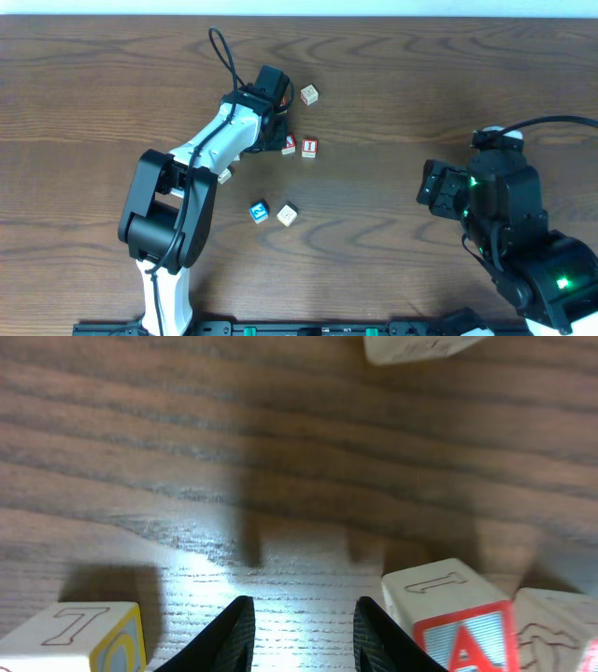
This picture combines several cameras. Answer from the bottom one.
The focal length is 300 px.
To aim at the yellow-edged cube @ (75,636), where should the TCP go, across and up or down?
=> left by 0.067 meters / down by 0.003 meters
